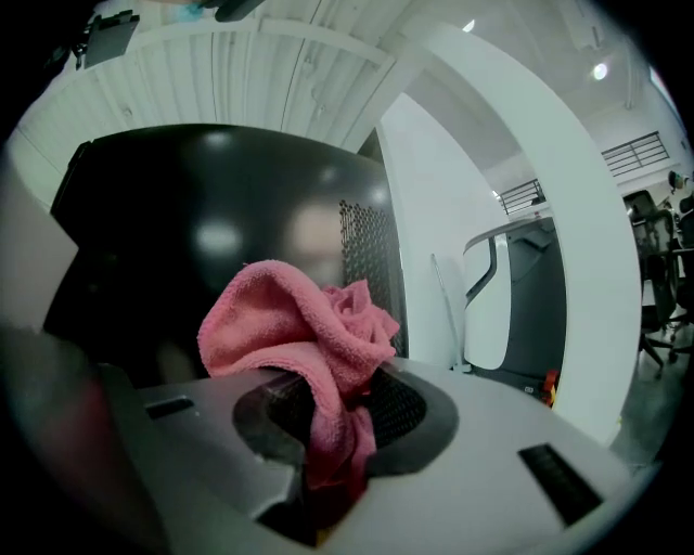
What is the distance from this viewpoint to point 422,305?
104.5cm

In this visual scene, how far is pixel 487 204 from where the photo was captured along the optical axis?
2110 mm

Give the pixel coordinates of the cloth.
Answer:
(308, 324)

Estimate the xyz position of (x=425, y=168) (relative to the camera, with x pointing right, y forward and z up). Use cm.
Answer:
(81.0, 135.7, 104.5)

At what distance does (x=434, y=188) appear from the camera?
4.417 feet

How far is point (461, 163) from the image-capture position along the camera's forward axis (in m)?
1.924

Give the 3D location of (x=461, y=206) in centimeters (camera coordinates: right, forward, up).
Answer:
(133.5, 154.7, 76.6)

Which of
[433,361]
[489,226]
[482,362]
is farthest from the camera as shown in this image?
[489,226]

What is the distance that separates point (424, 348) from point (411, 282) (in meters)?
0.479

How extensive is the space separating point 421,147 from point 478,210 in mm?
1214

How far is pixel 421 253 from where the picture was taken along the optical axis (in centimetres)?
110.8

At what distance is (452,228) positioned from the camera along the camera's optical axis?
1.355 m

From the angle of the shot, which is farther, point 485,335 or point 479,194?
point 479,194

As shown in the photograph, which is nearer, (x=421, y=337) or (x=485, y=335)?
(x=485, y=335)

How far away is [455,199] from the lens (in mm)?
1514

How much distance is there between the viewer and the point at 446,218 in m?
1.330

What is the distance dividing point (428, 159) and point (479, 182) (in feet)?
5.612

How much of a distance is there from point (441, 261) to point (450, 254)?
0.172 metres
